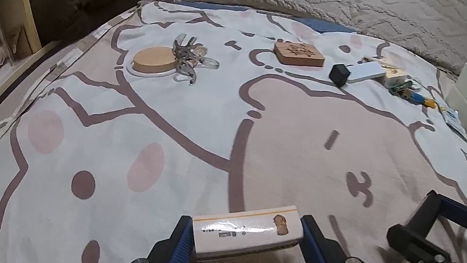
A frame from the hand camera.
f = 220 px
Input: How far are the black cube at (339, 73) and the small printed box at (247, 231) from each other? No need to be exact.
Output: About 28 cm, straight-line.
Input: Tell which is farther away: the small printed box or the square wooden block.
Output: The more distant is the square wooden block.
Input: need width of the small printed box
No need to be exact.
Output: I'd estimate 2 cm.
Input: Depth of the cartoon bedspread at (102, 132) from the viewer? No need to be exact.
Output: That's 18 cm.
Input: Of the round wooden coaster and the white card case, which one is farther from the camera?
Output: That's the white card case.
